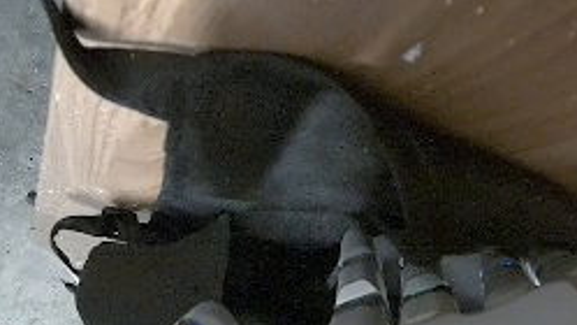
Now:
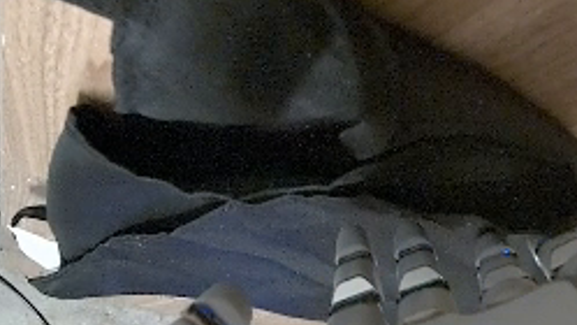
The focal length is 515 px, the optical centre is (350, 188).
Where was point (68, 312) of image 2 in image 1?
hidden
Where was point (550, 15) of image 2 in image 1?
out of view
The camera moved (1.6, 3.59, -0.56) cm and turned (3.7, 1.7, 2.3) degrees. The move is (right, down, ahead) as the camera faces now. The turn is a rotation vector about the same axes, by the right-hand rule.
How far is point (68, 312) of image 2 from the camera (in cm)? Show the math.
In image 1: hidden, so can't triangulate
Depth by eye ≈ 86.4 cm
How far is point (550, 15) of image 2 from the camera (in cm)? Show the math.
In image 1: out of view, so can't triangulate
Depth by eye ≈ 12.5 cm
